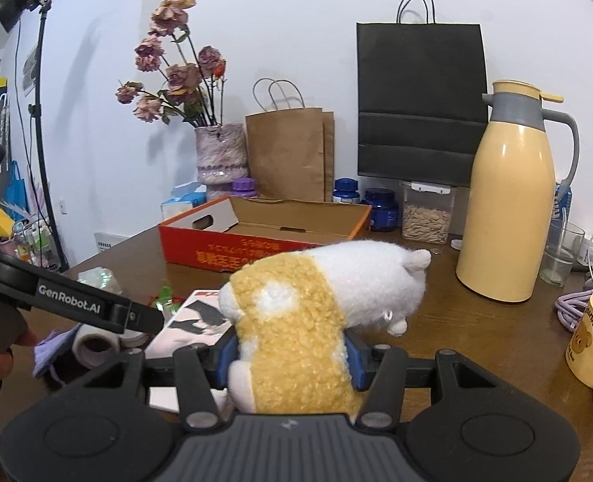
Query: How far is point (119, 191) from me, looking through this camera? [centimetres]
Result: 105.1
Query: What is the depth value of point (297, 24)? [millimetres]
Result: 594
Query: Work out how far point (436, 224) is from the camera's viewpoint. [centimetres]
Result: 54.2
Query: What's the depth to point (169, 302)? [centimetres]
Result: 30.6
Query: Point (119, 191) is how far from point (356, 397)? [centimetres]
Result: 123.8
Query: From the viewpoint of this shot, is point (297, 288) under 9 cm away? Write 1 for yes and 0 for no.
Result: 0
